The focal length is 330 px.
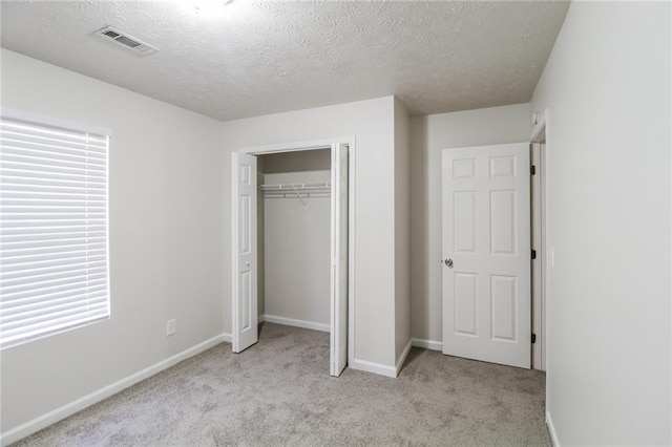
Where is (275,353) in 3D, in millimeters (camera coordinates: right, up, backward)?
(-608, -1307, -3336)

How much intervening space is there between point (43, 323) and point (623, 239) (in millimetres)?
3194

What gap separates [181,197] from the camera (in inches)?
126

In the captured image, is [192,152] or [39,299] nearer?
[39,299]

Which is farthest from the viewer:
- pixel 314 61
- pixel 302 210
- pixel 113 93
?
pixel 302 210

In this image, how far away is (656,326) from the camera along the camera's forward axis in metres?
0.86

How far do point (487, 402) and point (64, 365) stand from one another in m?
3.05

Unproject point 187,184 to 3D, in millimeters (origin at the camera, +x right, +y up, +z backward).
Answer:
(-1466, 388, -3266)

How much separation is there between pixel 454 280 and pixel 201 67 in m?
2.86

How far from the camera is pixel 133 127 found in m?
2.79

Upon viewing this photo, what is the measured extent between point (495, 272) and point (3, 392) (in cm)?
373

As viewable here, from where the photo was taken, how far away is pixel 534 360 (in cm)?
299

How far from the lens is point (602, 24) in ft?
3.99

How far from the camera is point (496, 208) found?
121 inches

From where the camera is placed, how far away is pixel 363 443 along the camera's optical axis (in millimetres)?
2027

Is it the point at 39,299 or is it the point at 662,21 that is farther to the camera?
the point at 39,299

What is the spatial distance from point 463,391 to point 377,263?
1202mm

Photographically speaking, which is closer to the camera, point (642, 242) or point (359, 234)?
point (642, 242)

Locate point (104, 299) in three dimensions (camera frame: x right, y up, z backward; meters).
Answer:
(-1.82, -0.60, -2.60)

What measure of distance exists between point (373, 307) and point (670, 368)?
225 cm

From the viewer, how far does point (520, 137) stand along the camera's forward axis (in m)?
3.14

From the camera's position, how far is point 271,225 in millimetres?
4309

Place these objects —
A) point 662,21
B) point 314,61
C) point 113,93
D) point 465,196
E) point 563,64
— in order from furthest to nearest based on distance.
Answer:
point 465,196 → point 113,93 → point 314,61 → point 563,64 → point 662,21
